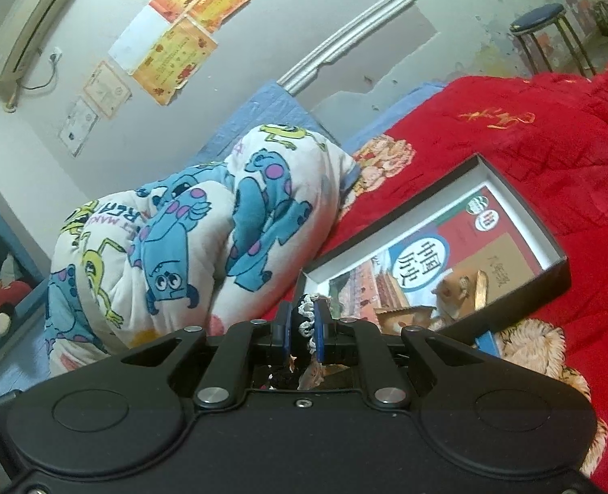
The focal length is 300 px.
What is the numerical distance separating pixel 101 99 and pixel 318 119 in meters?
1.081

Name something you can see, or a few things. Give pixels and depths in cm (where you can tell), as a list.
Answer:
- fluffy peach-coloured plush [535,343]: 16.8 cm
- white inner wall [528,233]: 23.1 cm
- dark round-seated stool [541,16]
- pale wooden stick [481,288]: 23.8 cm

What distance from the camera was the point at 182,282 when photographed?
53.5 cm

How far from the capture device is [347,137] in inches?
47.89

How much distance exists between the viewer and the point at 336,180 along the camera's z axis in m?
0.637

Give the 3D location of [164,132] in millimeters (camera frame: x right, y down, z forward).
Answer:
(-639, -518, 1201)

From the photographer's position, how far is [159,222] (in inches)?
22.92

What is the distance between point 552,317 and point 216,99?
1.322 metres

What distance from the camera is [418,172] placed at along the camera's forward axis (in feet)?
1.602

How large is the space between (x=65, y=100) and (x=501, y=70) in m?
2.217

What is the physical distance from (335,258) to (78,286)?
1.873 ft

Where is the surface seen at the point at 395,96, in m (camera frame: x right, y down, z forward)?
(0.393, -0.638, 1.126)

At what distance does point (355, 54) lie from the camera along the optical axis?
105.4cm

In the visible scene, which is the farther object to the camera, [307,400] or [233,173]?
[233,173]

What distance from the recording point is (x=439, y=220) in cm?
35.5

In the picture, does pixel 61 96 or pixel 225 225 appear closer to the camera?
pixel 225 225

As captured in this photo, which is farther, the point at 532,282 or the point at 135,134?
the point at 135,134

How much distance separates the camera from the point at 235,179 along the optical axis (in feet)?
2.054
